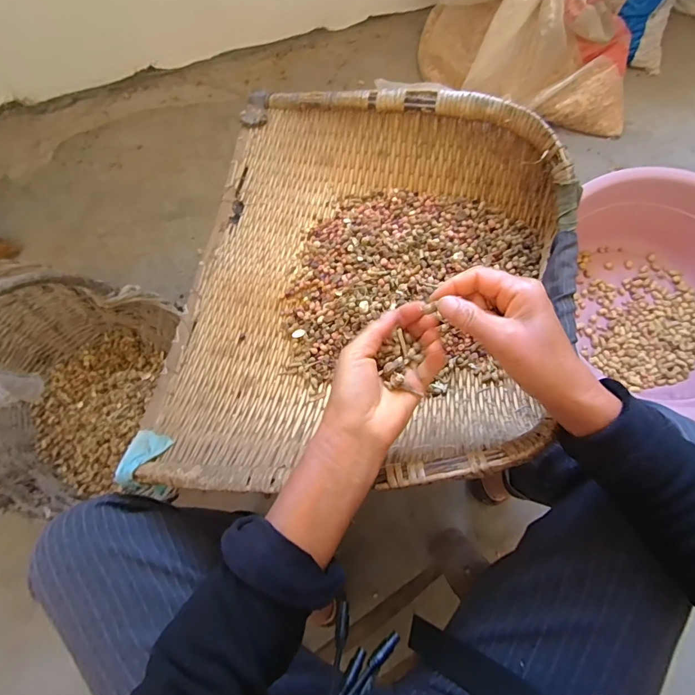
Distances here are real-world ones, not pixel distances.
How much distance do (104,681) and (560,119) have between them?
49.12 inches

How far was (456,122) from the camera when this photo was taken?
0.50 m

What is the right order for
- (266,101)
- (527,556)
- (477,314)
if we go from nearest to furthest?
(477,314) < (527,556) < (266,101)

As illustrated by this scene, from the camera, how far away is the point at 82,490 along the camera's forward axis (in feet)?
2.54

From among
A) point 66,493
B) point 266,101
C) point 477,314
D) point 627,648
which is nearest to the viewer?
point 477,314

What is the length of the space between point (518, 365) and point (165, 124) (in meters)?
1.13

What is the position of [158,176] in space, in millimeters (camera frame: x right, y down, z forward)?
(-462, -427, 1035)

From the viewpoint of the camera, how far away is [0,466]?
0.79 metres

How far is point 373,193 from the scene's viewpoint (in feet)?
1.89

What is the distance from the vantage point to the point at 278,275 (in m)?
0.55

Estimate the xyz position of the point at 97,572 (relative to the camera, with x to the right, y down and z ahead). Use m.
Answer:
(-0.239, 0.214, 0.437)

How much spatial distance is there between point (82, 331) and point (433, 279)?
0.74 meters

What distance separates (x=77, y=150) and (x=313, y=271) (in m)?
0.90

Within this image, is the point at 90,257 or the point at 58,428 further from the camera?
the point at 90,257

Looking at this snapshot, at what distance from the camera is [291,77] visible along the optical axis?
1.05 m

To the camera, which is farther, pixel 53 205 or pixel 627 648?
pixel 53 205

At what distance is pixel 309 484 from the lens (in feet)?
1.04

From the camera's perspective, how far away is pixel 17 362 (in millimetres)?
865

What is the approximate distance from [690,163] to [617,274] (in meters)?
0.42

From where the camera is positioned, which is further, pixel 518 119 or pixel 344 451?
pixel 518 119

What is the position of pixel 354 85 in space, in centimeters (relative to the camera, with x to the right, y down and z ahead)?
(2.1, -69.8, 105.5)

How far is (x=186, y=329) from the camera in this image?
556 mm

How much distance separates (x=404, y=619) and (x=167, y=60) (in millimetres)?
1367
